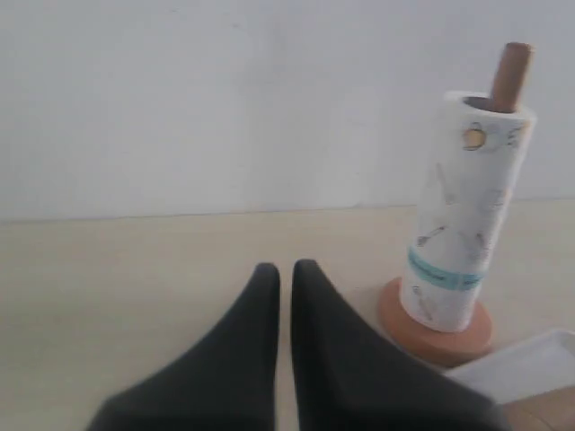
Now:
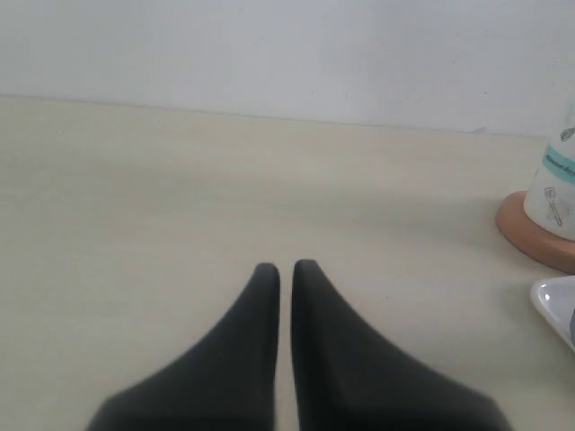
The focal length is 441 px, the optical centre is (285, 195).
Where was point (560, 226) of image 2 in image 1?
[430, 320]
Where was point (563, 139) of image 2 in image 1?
[420, 244]
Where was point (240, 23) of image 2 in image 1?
[112, 132]
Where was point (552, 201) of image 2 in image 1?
[419, 298]
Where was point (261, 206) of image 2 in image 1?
[148, 338]
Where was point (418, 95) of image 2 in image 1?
[300, 179]
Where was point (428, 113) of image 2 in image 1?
[312, 193]
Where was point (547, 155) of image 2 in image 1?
[410, 258]
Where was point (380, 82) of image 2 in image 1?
[263, 171]
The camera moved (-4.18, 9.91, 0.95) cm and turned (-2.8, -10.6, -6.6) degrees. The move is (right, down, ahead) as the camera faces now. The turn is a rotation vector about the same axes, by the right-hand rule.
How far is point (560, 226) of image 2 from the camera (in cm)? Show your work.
Same point in image 1: (430, 320)
Lens distortion: small
Without the rotation = (430, 320) rotated by (2.8, 10.6, 6.6) degrees = (509, 328)
Parallax in y = 328 - 226 = 102 px
Pixels from centre = 328 - 195 = 133 px
Depth = (focal length * move down - pixels from centre * move ahead) / parallax = (441 * 9.91 - 133 * 0.95) / 102 = (4370.31 - 126.35) / 102 = 4243.96 / 102 = 41.6 cm
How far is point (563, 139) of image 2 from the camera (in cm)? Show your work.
Same point in image 1: (420, 244)
Lens distortion: small
Without the rotation = (420, 244) rotated by (2.8, 10.6, 6.6) degrees = (509, 246)
Parallax in y = 246 - 139 = 107 px
Pixels from centre = 246 - 195 = 51 px
Depth = (focal length * move down - pixels from centre * move ahead) / parallax = (441 * 9.91 - 51 * 0.95) / 107 = (4370.31 - 48.45) / 107 = 4321.86 / 107 = 40.4 cm
